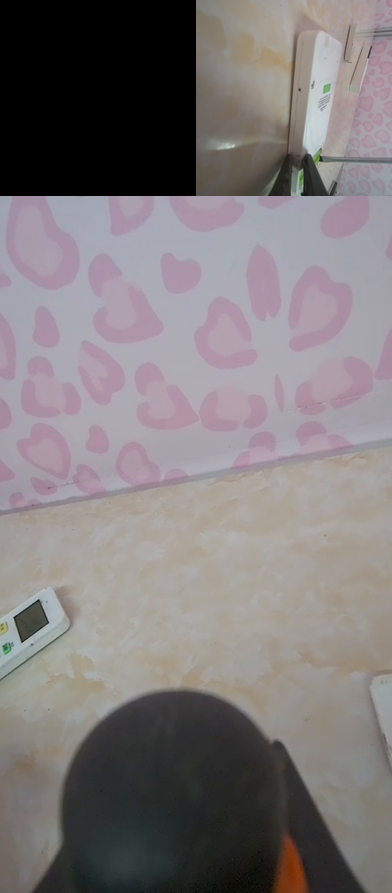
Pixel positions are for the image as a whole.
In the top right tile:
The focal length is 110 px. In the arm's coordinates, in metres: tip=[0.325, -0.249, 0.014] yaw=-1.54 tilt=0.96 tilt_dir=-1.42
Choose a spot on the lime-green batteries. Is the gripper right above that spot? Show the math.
Lime-green batteries: pixel (316, 156)
Going straight down, the gripper lands at: (296, 161)
Offset right in the image: about 0.026 m
Offset up in the image: about -0.014 m, after correcting for the viewing angle (in raw pixels, the point is above the landing spot)
Image right, in the arm's axes = (cos(yaw), sin(yaw)) = (cos(-1.54), sin(-1.54)) = (0.031, -1.000)
Image up, in the arm's axes = (-sin(yaw), cos(yaw)) = (1.000, 0.031)
Move = offset right * image right + offset up * image up = 0.026 * (0.031, -1.000) + (-0.014) * (1.000, 0.031) = (-0.013, -0.026) m
New position = tip + move = (0.325, -0.249) + (-0.013, -0.026) = (0.312, -0.275) m
Length of the move = sqrt((-0.013)^2 + (-0.026)^2) = 0.029 m
Lined up (within 0.02 m)? 0.029 >= 0.02, so no
